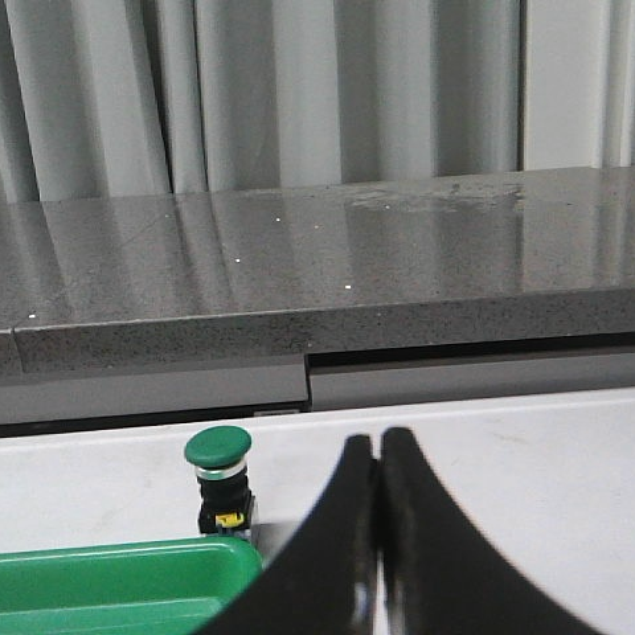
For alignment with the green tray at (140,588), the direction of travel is left.
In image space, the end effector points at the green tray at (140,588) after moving down.
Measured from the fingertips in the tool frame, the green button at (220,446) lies 0.09 meters left, 0.14 meters down and 0.23 meters forward.
